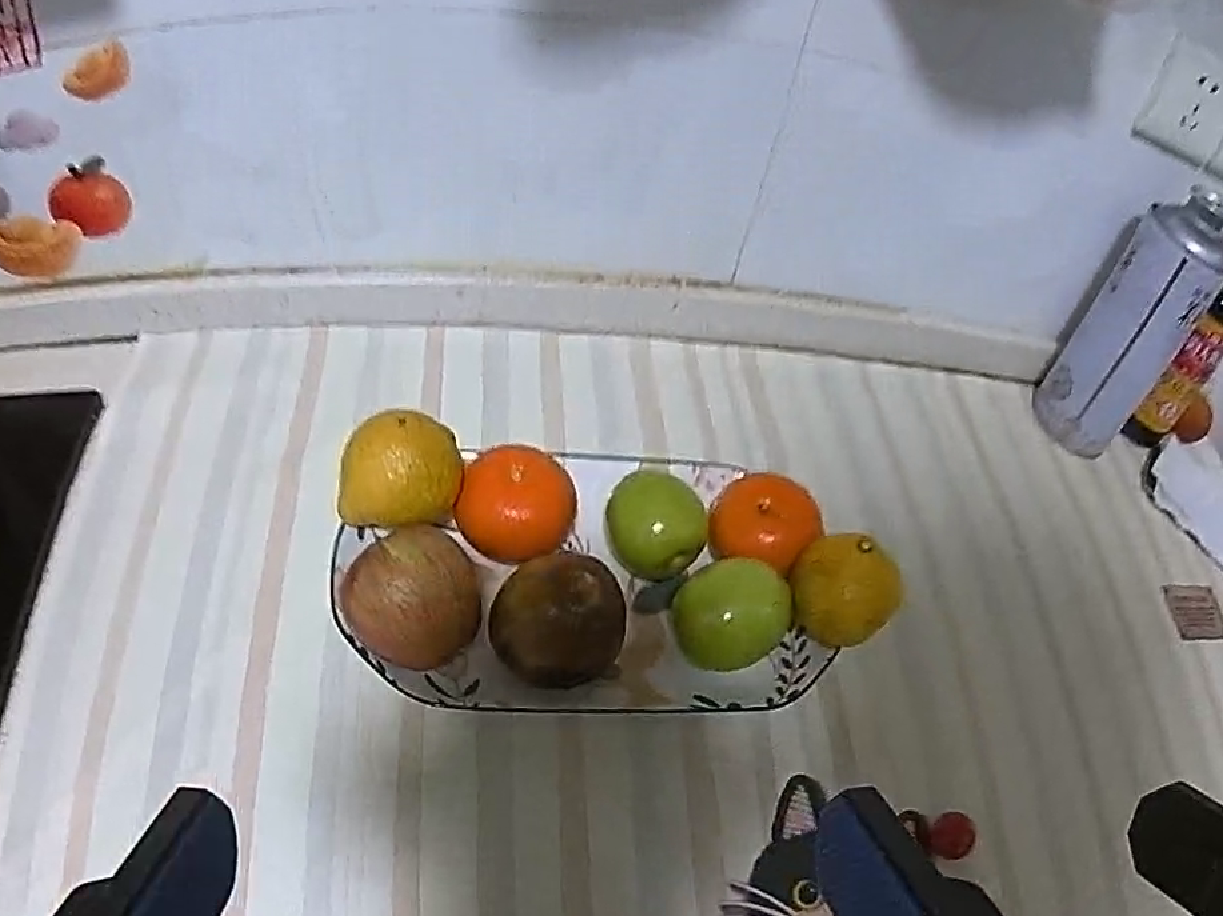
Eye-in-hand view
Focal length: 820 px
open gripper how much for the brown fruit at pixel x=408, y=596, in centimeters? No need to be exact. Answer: 6 cm.
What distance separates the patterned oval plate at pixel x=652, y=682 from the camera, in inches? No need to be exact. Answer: 16 in.
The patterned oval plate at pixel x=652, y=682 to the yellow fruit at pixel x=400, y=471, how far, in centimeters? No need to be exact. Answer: 17 cm.
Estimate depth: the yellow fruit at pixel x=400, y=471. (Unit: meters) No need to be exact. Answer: 0.39 m.
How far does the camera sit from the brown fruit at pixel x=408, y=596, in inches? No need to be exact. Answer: 14 in.
